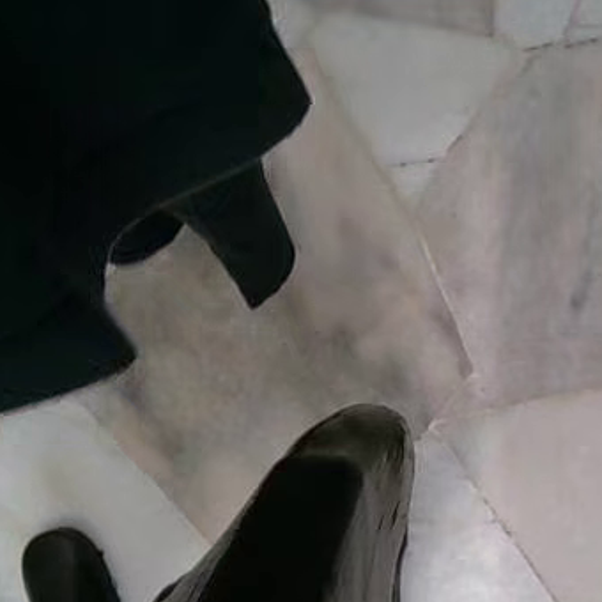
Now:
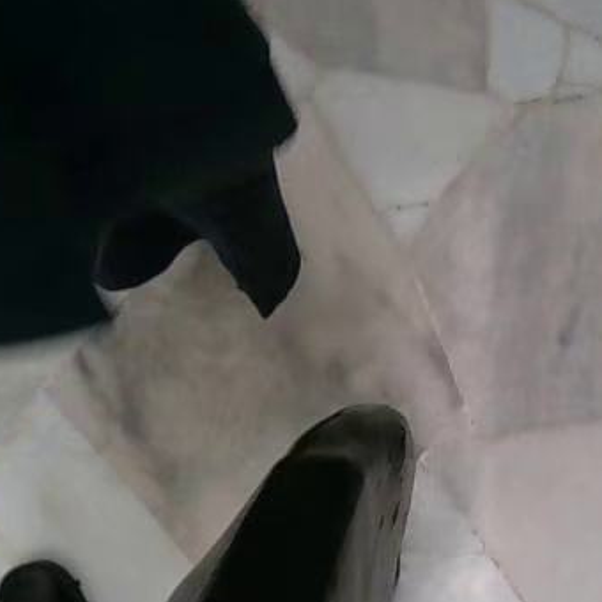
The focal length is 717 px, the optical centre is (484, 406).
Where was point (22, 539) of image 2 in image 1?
[29, 513]
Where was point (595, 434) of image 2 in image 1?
out of view
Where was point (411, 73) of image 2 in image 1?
[414, 16]
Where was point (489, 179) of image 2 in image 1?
[498, 132]
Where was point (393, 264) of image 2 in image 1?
[398, 225]
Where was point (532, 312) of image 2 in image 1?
[543, 274]
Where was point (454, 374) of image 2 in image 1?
[463, 340]
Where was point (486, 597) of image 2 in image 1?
[497, 566]
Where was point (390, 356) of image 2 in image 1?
[396, 322]
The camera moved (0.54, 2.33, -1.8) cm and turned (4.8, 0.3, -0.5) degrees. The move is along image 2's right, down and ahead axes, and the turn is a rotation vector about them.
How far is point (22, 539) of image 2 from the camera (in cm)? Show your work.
Match in image 1: (29, 513)
Lens distortion: small
Corrected for the turn = (29, 513) rotated by (-4.8, -0.3, 0.5) degrees = (15, 572)
Parallax in y = 572 - 539 = 33 px
Pixels from centre = 572 - 406 = 166 px
Depth = (focal length * move down - pixels from centre * move ahead) / parallax = (717 * 2.33 - 166 * (-1.8)) / 33 = (1670.61 - (-298.8)) / 33 = 1969.41 / 33 = 59.7 cm
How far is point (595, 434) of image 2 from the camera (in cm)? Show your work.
Match in image 1: out of view, so can't triangulate
Depth by eye: about 63.9 cm
